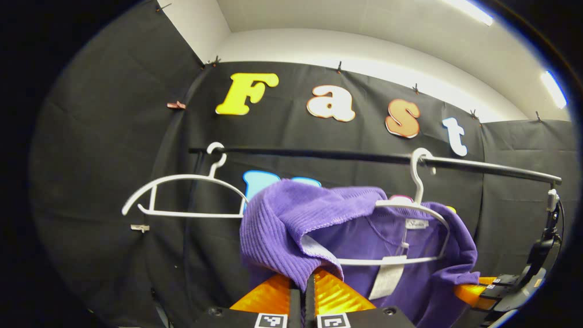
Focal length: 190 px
Camera distance of the surface at 277,178?
Options: 743 mm | 1594 mm
743 mm
How long would a straight line from the surface at 297,167 to the surface at 292,120 be?
Options: 266 mm | 134 mm
266 mm
is the surface at 297,167 closer than 1800 mm to the camera
Options: Yes | No
Yes
Let me know the depth of the surface at 292,120.
Options: 2038 mm | 847 mm | 546 mm | 1314 mm
847 mm
Measure the straight-line distance from the surface at 240,271 to the surface at 277,178.
Options: 110 mm | 229 mm | 992 mm | 477 mm
477 mm
